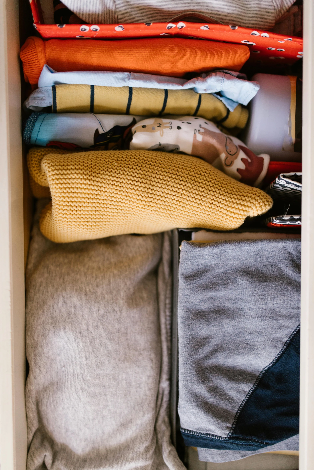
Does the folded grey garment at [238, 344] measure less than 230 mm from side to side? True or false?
true
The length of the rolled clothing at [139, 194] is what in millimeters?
254 mm
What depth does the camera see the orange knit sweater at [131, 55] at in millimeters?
425 mm
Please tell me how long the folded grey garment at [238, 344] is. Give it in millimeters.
225 mm
